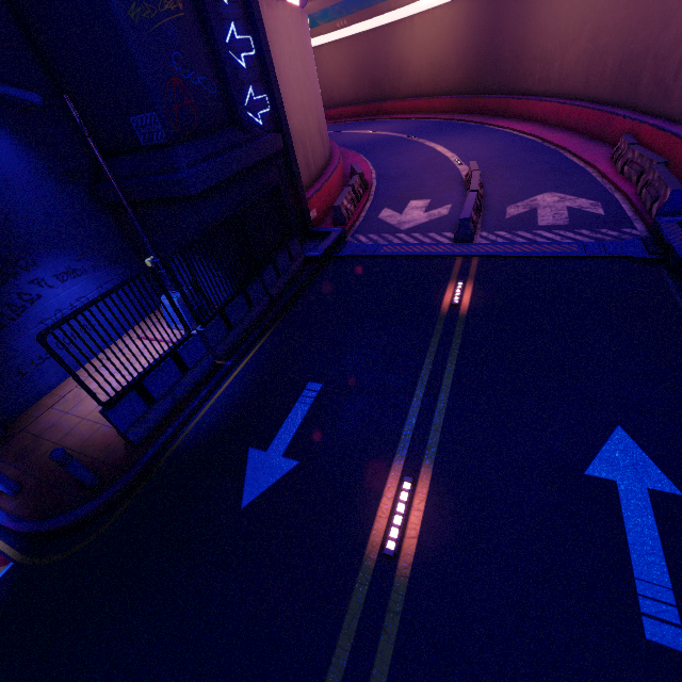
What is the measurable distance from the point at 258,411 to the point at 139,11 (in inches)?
352

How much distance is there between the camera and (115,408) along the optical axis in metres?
6.58

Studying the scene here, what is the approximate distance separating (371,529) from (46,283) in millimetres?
9798

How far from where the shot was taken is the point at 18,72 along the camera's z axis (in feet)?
25.8

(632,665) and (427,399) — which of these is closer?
(632,665)

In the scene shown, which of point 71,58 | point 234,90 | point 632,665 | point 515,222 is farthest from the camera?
point 515,222

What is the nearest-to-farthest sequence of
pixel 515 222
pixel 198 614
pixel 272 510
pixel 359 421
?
pixel 198 614 < pixel 272 510 < pixel 359 421 < pixel 515 222

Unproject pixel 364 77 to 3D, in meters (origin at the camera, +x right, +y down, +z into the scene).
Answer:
(2.76, -30.33, 39.22)

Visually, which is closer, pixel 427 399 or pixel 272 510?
pixel 272 510

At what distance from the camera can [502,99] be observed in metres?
25.5

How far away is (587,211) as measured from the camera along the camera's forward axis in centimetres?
1173

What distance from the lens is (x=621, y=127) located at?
15.3 meters

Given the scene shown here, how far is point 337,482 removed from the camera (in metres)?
5.80

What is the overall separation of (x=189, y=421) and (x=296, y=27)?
1661cm

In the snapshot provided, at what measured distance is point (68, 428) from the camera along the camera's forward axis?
782 cm

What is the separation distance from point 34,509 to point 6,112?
865cm

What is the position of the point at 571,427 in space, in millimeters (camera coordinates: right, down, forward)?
(3901, 1468, 5766)

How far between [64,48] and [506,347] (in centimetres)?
1207

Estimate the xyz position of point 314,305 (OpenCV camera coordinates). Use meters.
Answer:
(-0.79, -1.08, 10.33)

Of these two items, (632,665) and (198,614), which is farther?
(198,614)

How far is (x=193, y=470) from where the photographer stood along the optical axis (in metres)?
6.53

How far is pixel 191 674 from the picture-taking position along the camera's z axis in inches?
166

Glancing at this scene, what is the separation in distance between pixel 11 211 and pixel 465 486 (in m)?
11.3
